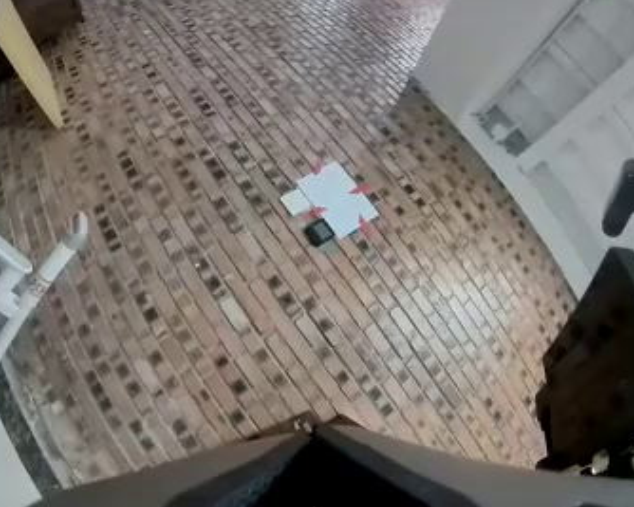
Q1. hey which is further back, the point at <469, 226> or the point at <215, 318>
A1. point at <469, 226>

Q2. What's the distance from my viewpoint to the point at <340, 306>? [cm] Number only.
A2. 97.0

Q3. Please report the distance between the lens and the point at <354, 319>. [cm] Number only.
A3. 96.2

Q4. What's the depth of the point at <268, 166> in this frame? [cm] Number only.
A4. 111.6

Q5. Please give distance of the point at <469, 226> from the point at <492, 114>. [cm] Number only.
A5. 85.3

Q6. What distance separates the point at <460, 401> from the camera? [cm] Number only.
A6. 92.8

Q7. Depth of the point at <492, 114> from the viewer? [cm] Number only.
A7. 149.9

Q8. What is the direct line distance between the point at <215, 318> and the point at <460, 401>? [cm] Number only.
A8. 94.4

